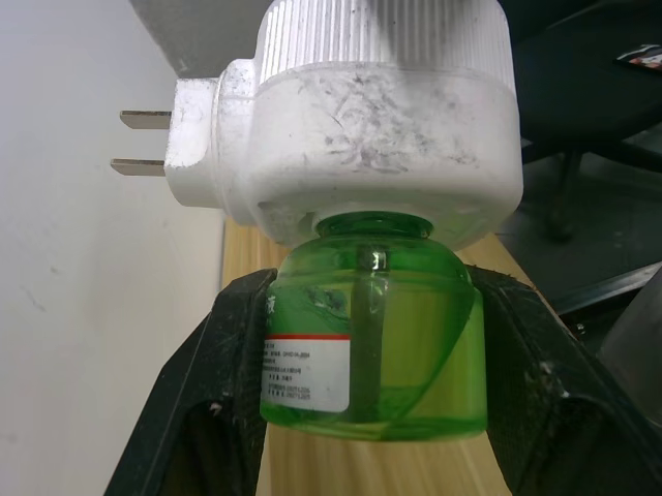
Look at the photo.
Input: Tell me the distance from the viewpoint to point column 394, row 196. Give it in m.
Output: Roughly 0.067 m.
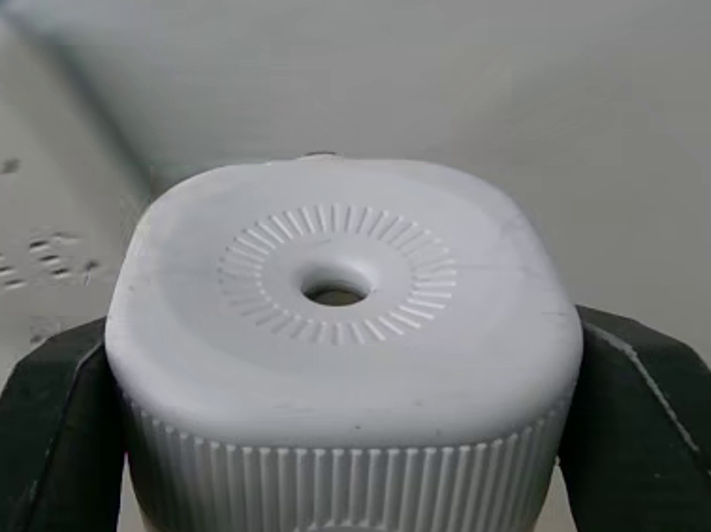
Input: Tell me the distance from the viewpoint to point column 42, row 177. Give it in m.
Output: Roughly 0.217 m.
